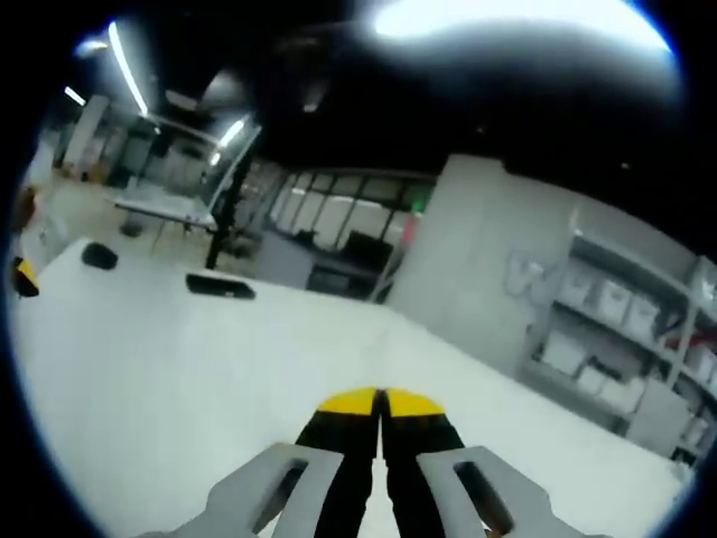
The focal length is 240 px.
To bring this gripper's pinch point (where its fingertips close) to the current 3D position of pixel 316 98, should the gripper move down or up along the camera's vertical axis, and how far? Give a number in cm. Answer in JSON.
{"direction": "up", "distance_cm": 42.9}

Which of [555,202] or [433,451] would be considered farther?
[555,202]

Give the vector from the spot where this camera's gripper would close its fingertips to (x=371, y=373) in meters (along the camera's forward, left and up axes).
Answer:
(0.297, 0.015, -0.124)

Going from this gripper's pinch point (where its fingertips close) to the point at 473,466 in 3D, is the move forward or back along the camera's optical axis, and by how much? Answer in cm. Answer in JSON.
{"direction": "back", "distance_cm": 7.8}

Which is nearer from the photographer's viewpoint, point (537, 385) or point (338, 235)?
point (537, 385)

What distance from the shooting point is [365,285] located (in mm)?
2678

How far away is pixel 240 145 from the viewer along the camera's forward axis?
448 millimetres

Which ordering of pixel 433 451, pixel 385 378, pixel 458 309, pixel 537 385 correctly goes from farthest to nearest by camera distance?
pixel 537 385
pixel 458 309
pixel 385 378
pixel 433 451

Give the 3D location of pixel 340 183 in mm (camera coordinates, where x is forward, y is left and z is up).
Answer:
(4576, 681, 1950)

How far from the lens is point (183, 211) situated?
1.304 ft

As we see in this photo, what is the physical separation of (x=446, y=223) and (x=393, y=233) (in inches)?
49.39

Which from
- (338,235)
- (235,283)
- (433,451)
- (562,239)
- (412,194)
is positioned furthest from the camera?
(338,235)

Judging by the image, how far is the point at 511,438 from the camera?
1.061 feet

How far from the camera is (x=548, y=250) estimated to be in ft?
6.74

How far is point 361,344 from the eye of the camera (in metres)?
0.55

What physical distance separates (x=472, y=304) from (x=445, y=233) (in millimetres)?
1529

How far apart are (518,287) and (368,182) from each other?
10.667 feet

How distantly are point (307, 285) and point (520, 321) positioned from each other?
1.72 meters

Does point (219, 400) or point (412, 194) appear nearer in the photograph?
point (219, 400)

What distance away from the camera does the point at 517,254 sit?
224.2 centimetres

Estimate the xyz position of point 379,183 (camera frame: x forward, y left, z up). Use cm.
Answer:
(411.3, -10.8, 174.0)

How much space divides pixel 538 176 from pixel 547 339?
1.85 meters

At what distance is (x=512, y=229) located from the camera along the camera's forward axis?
2.30m

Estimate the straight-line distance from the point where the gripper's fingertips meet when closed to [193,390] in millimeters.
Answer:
223

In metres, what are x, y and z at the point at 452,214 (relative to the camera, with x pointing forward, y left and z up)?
(2.646, -0.931, 0.756)

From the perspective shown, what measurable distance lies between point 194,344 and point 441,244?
8.742 ft

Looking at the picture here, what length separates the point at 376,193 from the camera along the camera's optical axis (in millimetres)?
4108
